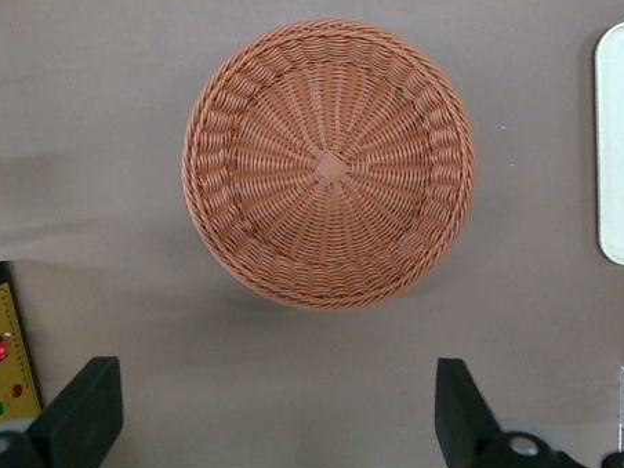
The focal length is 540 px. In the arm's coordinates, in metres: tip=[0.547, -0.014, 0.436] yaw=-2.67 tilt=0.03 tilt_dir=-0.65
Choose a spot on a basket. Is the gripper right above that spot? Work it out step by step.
Basket: pixel (327, 163)
Going straight down, the gripper lands at: (314, 189)
Error right in the picture ≈ 0.015 m
Error up in the picture ≈ 0.029 m
Picture right, in the arm's axes = (cos(yaw), sin(yaw)) = (cos(-2.67), sin(-2.67)) = (-0.891, -0.454)
Picture up, in the arm's axes = (-sin(yaw), cos(yaw)) = (0.454, -0.891)
Move = error right × picture right + error up × picture up = 0.015 × (-0.891, -0.454) + 0.029 × (0.454, -0.891) = (0.000, -0.033) m
New position = tip + move = (0.547, -0.014) + (0.000, -0.033) = (0.547, -0.047) m
Distance to move = √(0.000² + (-0.033)²) = 0.033 m
Lined up (within 0.02 m)? 0.033 ≥ 0.02, so no
